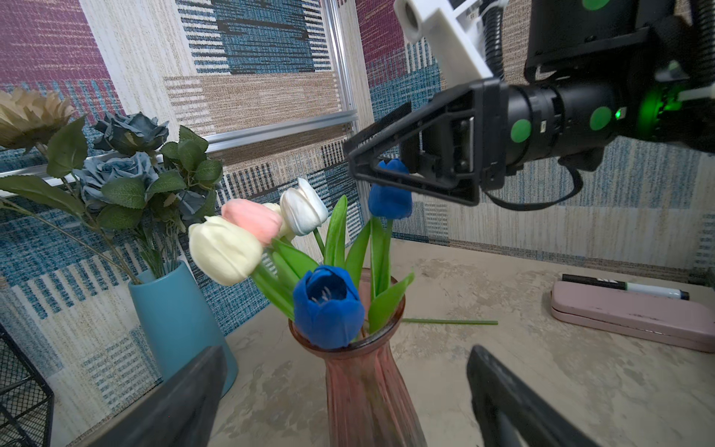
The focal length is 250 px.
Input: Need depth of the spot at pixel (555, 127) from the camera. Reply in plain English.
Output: Looks like 0.177 m.
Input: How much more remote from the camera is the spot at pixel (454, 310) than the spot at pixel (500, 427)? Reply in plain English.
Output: by 0.393 m
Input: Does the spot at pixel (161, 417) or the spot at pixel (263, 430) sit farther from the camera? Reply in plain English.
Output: Looks like the spot at pixel (263, 430).
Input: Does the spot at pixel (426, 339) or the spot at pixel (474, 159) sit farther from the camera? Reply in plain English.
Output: The spot at pixel (426, 339) is the more distant one.
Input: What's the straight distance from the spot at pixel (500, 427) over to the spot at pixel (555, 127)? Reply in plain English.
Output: Straight line: 0.185 m.
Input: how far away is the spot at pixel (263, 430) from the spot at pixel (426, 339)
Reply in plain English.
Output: Somewhere around 0.278 m.
